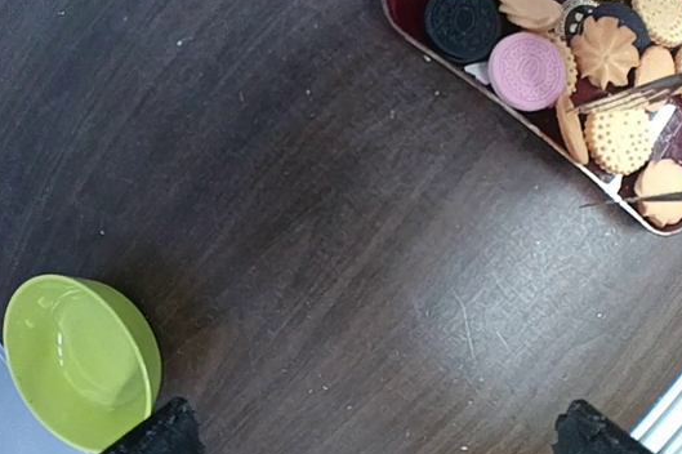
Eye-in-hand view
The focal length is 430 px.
**Question:** If you covered the half of the photo that doesn't show the flower-shaped cookie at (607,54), which half would stay visible, right or left?
A: right
B: left
**Answer:** A

**Question:** To keep clear of the flower-shaped cookie, should the operator jog the gripper to the right or left, as seen in the camera image?
A: left
B: right
**Answer:** A

